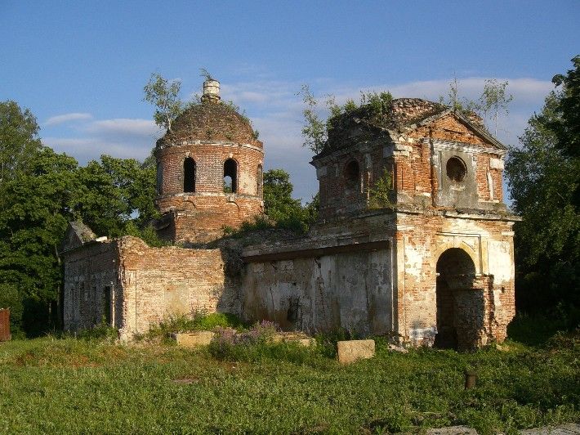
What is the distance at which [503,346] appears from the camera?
48.9 feet

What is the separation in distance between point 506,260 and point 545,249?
4.22 meters

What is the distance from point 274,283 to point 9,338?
473 inches

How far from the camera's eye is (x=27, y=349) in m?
15.9

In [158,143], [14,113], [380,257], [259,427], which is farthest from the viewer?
[14,113]

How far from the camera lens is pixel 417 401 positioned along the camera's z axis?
29.1 feet

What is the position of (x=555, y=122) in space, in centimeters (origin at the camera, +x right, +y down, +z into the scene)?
(627, -224, 1549)

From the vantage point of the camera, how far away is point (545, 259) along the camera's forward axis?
20.0 meters

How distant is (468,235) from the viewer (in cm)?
1551

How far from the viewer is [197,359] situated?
14.3 metres

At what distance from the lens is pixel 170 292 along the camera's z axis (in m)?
18.5

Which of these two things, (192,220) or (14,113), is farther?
(14,113)

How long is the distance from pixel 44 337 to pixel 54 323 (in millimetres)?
4062

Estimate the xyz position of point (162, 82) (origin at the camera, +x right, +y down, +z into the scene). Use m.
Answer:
(-4.89, -5.14, 25.14)

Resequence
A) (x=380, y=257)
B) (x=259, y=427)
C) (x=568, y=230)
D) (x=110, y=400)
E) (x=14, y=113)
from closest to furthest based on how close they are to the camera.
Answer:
(x=259, y=427)
(x=110, y=400)
(x=380, y=257)
(x=568, y=230)
(x=14, y=113)

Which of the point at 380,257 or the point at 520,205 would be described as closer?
the point at 380,257

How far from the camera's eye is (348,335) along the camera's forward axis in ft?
49.9

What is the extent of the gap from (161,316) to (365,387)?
30.9 ft

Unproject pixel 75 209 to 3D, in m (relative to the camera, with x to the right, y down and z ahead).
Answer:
(-8.77, -0.32, 26.89)

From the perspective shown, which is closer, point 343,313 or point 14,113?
point 343,313

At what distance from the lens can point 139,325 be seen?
704 inches

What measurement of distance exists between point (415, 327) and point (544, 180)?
9841 millimetres

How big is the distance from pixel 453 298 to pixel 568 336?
3164 mm
